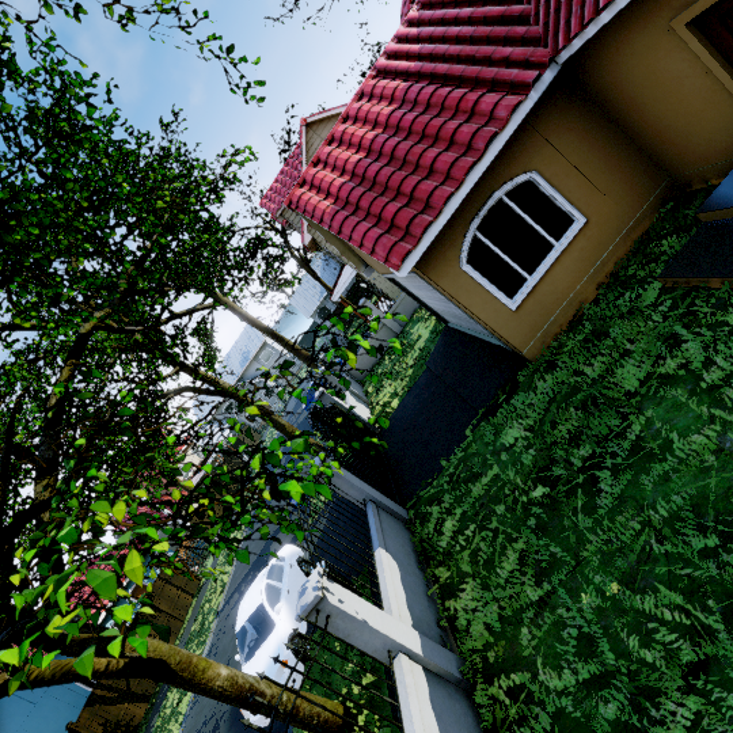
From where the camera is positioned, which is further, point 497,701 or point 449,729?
point 497,701

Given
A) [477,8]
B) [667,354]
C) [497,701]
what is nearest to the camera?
[497,701]

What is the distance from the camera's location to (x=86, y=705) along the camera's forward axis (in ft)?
53.2

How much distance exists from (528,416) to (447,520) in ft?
7.90

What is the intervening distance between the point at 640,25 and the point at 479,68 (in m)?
2.50

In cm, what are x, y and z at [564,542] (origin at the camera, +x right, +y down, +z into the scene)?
(255, 228, 557)

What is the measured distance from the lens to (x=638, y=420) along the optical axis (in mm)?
5528

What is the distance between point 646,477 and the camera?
489 cm

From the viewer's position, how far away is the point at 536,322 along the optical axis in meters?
8.39

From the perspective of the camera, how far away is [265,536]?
128 inches

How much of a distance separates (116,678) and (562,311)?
9.03 m

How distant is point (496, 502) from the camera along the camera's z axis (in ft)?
23.2

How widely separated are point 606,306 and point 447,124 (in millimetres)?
4206

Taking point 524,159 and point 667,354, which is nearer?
point 667,354

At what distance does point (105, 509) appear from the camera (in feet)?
6.02

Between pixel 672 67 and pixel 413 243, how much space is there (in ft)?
13.3

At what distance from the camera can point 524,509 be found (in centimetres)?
648

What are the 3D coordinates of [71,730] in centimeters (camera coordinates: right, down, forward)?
(-1116, 1379, 1527)

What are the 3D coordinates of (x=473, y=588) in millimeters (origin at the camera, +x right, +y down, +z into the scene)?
(1516, 3170, 6051)

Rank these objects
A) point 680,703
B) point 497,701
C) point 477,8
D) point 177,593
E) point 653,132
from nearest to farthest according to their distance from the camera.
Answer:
point 680,703 → point 497,701 → point 653,132 → point 477,8 → point 177,593

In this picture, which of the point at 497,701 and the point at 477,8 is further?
the point at 477,8

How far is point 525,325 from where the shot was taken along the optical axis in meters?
8.38

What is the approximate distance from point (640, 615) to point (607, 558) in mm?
933
